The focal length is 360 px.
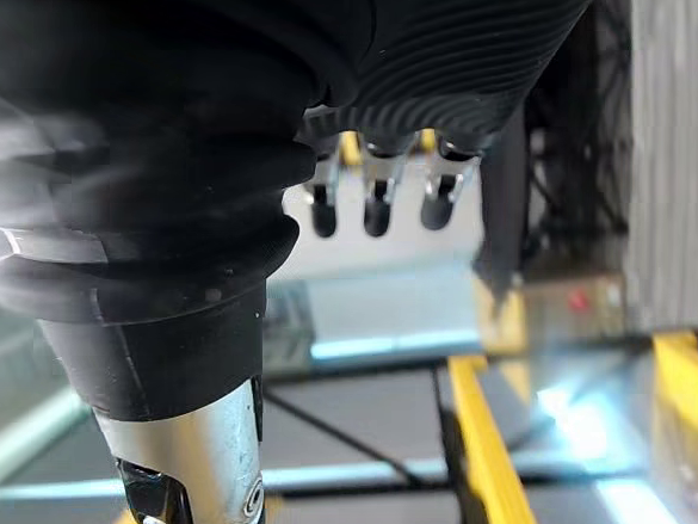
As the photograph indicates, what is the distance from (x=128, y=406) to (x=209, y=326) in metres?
0.023

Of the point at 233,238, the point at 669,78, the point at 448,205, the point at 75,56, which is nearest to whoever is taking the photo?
the point at 75,56

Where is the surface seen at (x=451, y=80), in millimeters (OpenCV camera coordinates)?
(20, -36, 74)

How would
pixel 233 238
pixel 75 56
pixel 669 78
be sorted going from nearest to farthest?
pixel 75 56
pixel 233 238
pixel 669 78

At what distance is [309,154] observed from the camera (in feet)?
0.220

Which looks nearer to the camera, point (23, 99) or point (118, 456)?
point (23, 99)

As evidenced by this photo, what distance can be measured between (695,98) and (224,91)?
1.222 meters

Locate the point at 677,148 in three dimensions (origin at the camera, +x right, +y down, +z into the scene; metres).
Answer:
(0.828, -0.286, 0.952)

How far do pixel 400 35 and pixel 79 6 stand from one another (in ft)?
0.151

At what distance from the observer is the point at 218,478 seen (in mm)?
77

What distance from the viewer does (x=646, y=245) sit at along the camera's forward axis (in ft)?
3.642

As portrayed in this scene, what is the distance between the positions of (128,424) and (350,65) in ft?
0.261

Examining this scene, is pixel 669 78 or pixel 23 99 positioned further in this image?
pixel 669 78

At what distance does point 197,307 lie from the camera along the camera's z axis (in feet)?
0.192

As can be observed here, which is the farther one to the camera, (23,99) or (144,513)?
(144,513)

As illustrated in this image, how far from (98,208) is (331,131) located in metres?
0.060

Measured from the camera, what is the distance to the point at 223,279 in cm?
6.0

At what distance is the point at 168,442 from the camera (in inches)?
2.80

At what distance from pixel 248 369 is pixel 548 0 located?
8.9 centimetres

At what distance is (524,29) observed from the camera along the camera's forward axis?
6.5 centimetres

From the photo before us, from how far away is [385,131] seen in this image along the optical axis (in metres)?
0.092

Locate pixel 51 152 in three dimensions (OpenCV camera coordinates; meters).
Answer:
(-0.041, -0.015, 0.048)

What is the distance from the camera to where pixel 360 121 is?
3.42 inches
